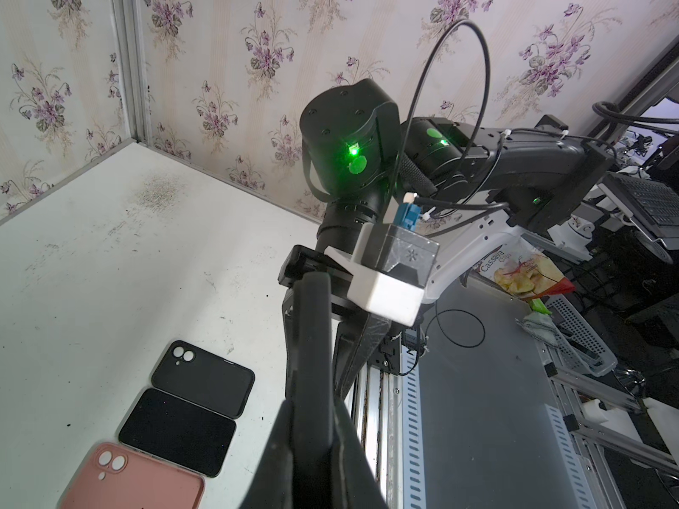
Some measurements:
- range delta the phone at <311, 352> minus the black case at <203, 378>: -14.3 inches
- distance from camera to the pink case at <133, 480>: 13.6 inches
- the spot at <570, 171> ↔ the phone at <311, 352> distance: 16.9 inches
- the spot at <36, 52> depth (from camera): 18.5 inches
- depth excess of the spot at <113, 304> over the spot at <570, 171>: 3.4 inches
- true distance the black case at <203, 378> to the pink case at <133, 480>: 5.4 inches
